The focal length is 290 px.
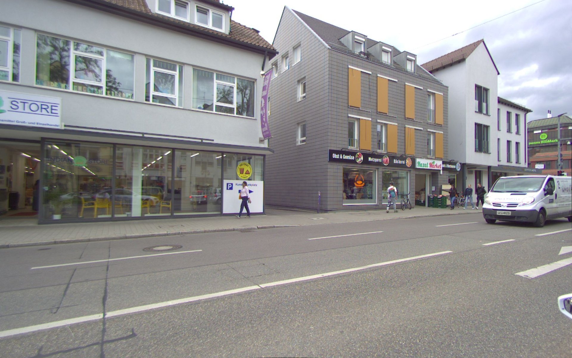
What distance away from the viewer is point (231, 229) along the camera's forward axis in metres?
9.98

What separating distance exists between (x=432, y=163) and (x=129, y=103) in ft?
64.1

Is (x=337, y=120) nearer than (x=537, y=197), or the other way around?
(x=537, y=197)

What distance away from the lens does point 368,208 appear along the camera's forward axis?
58.7 ft

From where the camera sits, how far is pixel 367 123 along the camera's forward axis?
1821cm

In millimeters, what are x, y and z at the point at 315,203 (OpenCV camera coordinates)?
(1617, 1251, 17334)

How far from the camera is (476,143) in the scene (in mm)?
25410

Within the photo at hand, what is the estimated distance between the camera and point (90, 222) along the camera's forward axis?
10.5m

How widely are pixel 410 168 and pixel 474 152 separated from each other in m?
8.56

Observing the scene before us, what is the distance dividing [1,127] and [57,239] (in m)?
4.39

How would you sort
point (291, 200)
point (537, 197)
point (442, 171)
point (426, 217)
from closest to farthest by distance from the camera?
point (537, 197) < point (426, 217) < point (291, 200) < point (442, 171)

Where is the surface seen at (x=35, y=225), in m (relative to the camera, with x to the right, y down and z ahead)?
(-8.18, 1.39, 9.51)

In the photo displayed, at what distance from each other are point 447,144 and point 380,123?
9692 millimetres

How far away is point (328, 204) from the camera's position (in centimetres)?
1664

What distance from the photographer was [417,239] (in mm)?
7807

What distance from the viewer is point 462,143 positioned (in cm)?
2410

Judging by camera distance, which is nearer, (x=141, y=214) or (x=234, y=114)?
(x=141, y=214)

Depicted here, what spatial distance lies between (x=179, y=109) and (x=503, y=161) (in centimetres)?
3492

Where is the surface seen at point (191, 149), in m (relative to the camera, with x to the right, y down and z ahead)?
(-4.66, -1.49, 14.17)

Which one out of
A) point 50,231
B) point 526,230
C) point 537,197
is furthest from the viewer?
point 537,197

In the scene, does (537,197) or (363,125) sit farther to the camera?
(363,125)

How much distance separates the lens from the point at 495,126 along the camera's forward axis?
26754mm

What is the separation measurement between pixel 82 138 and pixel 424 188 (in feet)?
70.5
